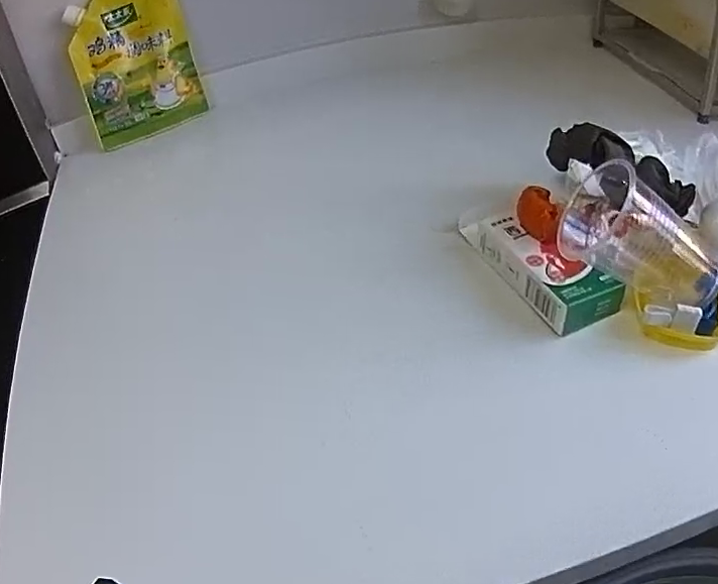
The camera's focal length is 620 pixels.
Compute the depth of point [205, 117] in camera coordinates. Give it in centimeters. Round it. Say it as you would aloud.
Sixty-six centimetres
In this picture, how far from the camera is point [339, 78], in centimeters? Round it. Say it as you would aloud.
Sixty-eight centimetres
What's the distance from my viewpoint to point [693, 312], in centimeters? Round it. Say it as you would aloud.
Thirty-four centimetres
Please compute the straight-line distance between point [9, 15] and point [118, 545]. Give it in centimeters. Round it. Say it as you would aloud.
Fifty-six centimetres
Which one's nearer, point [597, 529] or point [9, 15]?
Point [597, 529]
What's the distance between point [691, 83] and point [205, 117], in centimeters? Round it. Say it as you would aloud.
Fifty-three centimetres
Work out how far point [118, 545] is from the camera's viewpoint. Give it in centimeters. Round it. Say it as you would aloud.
Thirty centimetres
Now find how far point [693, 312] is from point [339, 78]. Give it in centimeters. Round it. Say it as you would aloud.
Forty-eight centimetres
